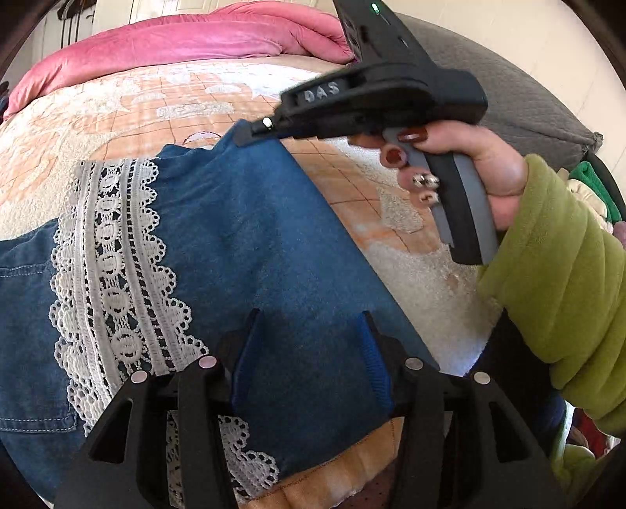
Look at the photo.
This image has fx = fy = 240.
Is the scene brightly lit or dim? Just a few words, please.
Brightly lit

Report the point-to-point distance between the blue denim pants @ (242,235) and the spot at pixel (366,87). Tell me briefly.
Roughly 9.9 centimeters in a straight line.

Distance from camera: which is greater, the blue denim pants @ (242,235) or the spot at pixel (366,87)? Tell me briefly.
Farther: the blue denim pants @ (242,235)

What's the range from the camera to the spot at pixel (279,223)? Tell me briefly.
About 14.2 centimeters from the camera.

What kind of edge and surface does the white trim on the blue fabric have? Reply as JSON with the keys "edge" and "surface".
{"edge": "scalloped", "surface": "openwork lace"}

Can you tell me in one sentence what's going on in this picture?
A person in a green fleece sleeve holds a black and grey gripper device at the edge of a blue denim garment with white lace trim, which lies on a patterned bedspread, while another black gripper's jaws show in the foreground.

